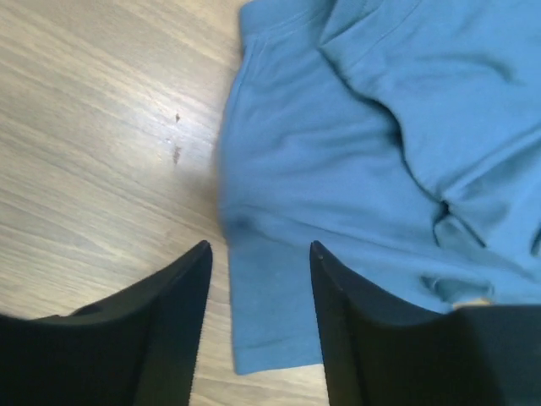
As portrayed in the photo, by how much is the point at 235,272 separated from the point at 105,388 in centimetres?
19.4

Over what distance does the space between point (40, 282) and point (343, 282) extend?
0.22m

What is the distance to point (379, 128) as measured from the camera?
263 millimetres

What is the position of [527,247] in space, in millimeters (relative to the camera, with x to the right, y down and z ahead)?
(245, 38, 314)

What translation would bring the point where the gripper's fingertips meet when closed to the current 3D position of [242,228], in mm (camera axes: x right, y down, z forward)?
(-17, 0, 101)

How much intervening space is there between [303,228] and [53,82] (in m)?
0.20

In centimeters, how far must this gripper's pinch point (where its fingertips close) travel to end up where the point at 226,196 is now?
10.3

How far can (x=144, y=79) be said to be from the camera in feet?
0.74

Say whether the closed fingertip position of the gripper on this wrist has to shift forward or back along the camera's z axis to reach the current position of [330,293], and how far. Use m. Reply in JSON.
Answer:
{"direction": "back", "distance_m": 0.057}

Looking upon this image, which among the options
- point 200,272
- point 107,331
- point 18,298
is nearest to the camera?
point 107,331

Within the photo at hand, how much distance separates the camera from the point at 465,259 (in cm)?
29.9

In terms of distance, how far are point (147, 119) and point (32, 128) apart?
0.07 m

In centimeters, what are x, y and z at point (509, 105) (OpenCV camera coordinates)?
(20.9, -9.0, 28.9)

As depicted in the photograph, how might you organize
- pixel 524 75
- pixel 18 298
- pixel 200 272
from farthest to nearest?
pixel 524 75 > pixel 18 298 > pixel 200 272

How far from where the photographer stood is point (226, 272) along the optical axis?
0.827ft

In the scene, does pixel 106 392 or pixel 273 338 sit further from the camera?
pixel 273 338

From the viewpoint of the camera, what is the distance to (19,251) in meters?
0.22

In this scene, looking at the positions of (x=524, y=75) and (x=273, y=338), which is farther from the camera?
(x=524, y=75)

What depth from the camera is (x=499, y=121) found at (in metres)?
0.28

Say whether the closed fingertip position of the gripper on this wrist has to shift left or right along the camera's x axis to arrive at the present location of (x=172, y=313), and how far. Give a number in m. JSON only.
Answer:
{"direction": "left", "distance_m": 0.021}

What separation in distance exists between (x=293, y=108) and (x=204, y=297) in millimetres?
165

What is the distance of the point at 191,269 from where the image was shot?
0.11 meters

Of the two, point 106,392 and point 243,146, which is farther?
point 243,146

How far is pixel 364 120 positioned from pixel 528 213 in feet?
0.55

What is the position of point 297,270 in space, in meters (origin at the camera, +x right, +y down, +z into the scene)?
(0.020, 0.050, 0.264)

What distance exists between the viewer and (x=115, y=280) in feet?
0.77

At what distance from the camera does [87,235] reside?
227 millimetres
